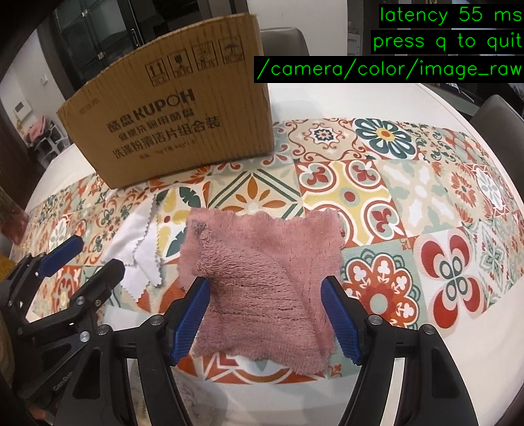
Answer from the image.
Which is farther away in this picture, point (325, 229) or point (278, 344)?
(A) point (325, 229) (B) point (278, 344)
A
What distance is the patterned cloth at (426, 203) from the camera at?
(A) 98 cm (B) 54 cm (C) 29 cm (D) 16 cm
D
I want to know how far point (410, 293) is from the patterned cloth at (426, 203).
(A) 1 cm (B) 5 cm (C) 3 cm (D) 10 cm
D
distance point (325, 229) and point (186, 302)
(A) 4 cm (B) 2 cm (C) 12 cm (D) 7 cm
C
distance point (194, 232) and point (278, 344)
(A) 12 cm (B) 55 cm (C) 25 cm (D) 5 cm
A
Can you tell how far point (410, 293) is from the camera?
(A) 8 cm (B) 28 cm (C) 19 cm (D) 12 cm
D
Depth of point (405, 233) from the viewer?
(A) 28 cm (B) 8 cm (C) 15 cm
C
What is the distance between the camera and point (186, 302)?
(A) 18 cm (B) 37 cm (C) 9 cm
C
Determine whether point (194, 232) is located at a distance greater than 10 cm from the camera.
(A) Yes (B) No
A
